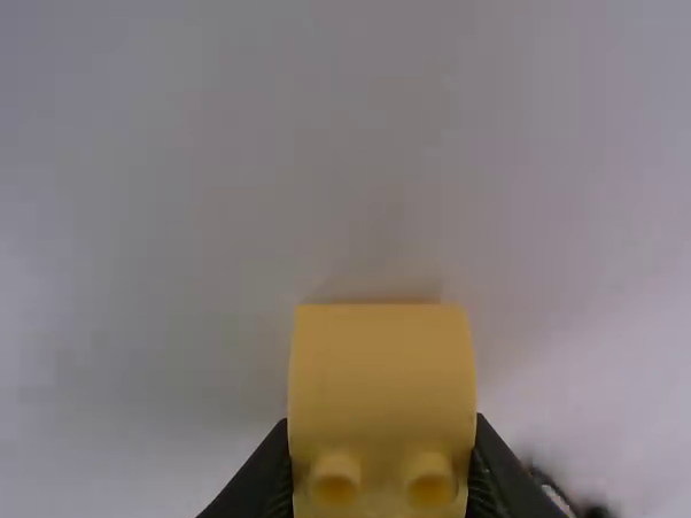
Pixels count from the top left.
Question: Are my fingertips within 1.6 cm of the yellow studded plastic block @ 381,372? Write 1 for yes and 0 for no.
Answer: 0

